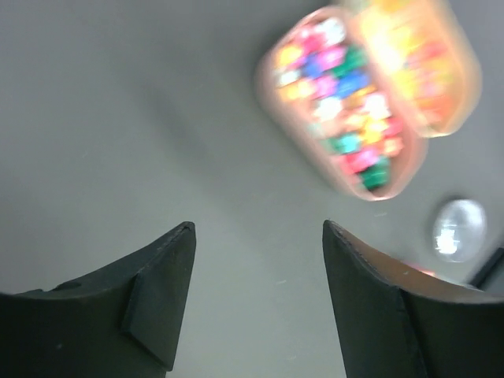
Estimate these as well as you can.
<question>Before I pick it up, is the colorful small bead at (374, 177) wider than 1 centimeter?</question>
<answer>yes</answer>
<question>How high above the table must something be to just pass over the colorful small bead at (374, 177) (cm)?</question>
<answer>It reaches 2.7 centimeters.</answer>
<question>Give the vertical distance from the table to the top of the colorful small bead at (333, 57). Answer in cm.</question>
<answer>Its top is 2.7 centimeters up.</answer>
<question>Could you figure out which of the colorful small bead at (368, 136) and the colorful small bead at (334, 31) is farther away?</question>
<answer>The colorful small bead at (368, 136) is deeper.</answer>
